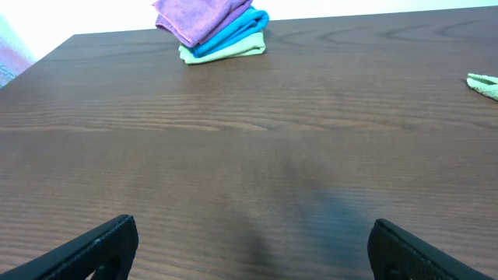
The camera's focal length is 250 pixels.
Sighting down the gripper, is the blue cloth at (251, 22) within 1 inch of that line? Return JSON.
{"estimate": false}

